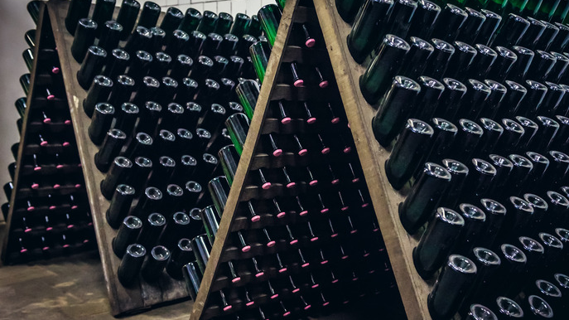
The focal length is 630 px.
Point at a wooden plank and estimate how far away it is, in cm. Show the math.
Position in the image: (94, 196)
Edge pixels: (47, 2), (142, 310)
Size in the image = √((142 − 47)² + (310 − 2)²) = 322 px
True size ≈ 126.4 cm
Depth = focal length × true size ÷ size in the image = 630 × 126.4 ÷ 322 = 247.3 cm
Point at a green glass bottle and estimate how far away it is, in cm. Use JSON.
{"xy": [368, 26], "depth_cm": 171.8}
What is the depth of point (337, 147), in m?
2.113
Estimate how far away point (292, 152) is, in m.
2.043
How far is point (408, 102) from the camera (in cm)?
165.3
